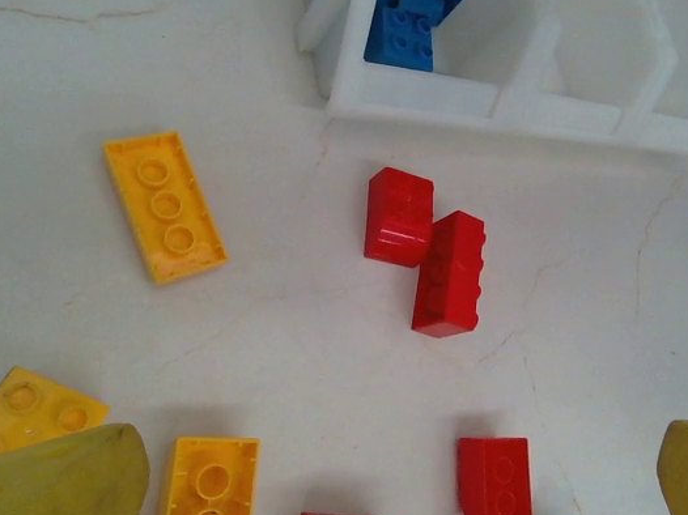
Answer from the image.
- dist the red lego at pixel (449, 275) to the yellow brick at pixel (173, 225) (m): 0.13
- the yellow brick at pixel (173, 225) major axis length (m): 0.06
- closer to viewer the red lego at pixel (449, 275) vs the yellow brick at pixel (173, 225): yellow brick
- estimated width of the yellow brick at pixel (173, 225) (m): 0.03
